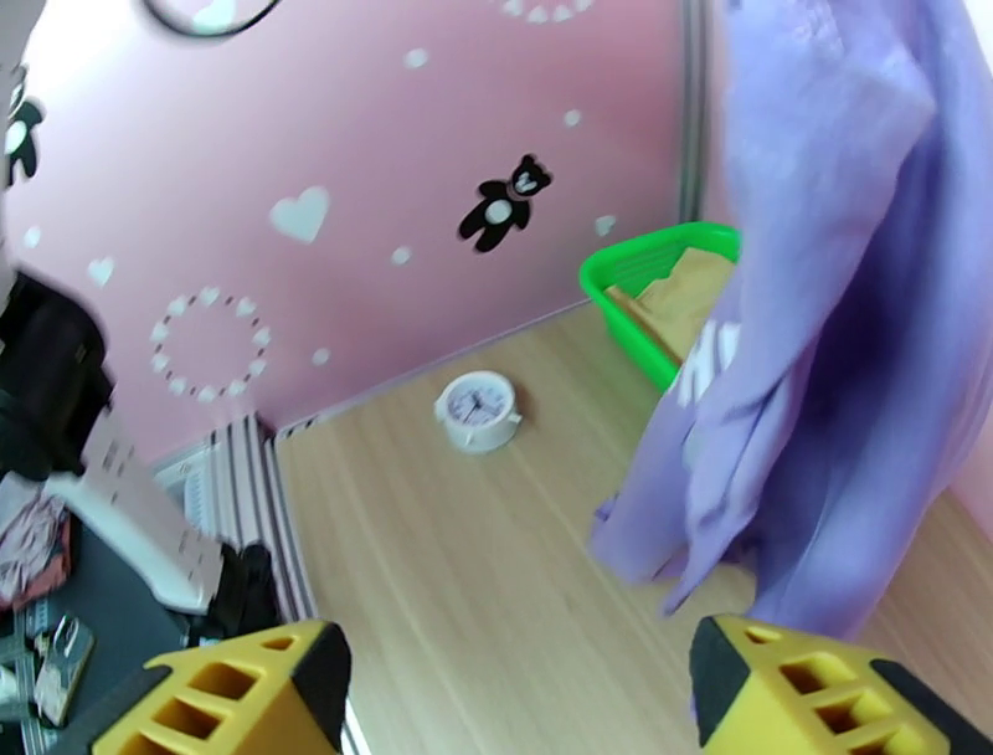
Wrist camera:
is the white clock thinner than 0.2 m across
Yes
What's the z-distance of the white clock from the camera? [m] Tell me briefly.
About 0.60 m from the camera.
